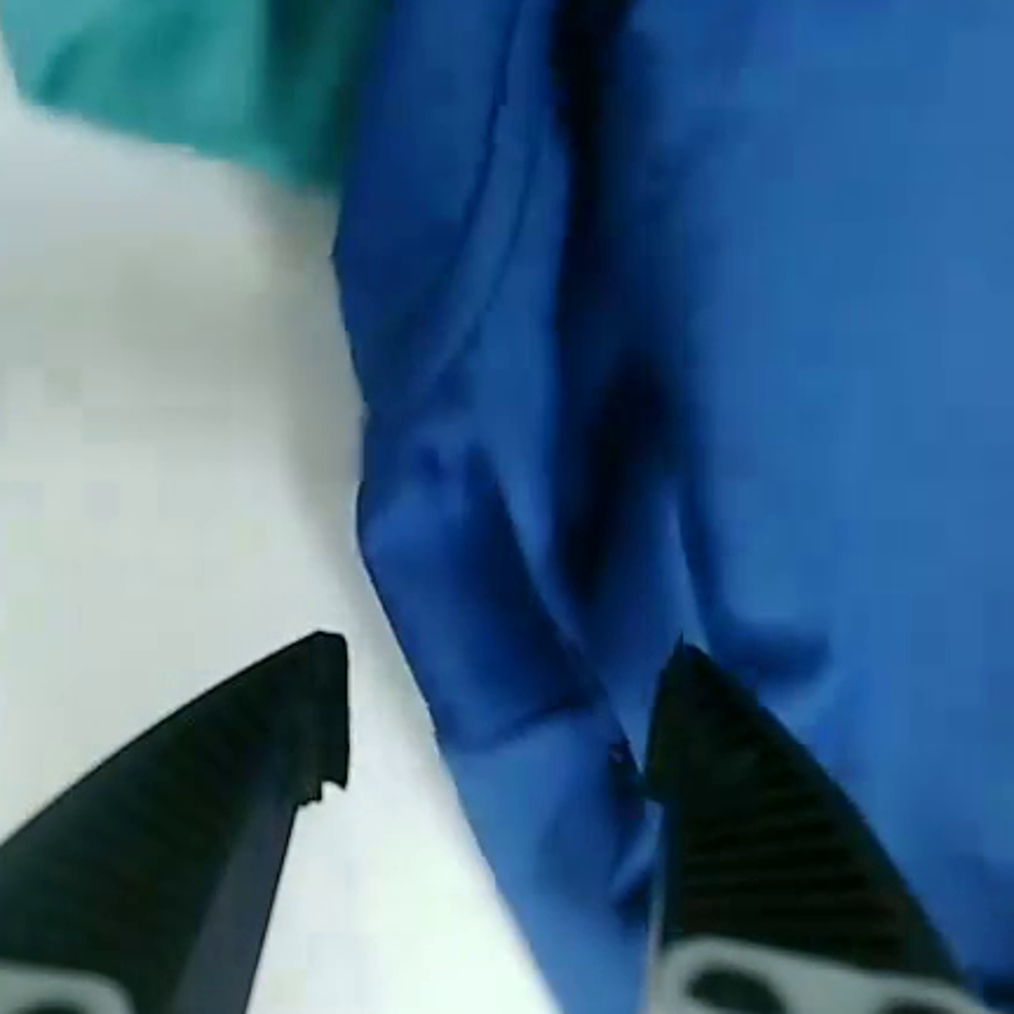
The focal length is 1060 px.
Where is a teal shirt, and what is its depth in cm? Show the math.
Position in the image: (184, 52)
Endpoints: (12, 70), (355, 70)
Size in pixels = 355 - 12 = 343 px
True size ≈ 5.1 cm
Distance = focal length × true size / size in pixels = 1060 × 5.1 / 343 = 15.8 cm
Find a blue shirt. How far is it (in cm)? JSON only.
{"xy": [803, 311], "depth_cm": 17.4}
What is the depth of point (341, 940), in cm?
19.2
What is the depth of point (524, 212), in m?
0.168
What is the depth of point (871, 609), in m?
0.188
